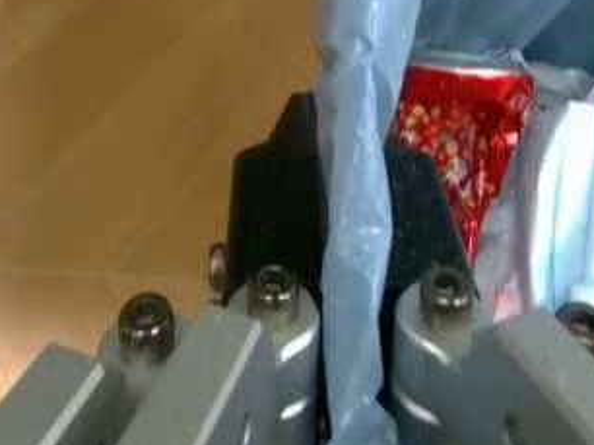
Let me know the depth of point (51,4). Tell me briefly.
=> Around 0.897 m.
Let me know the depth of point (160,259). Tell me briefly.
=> Around 0.842 m.
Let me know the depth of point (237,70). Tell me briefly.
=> Around 0.921 m.
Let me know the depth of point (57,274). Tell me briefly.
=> Around 0.815 m.
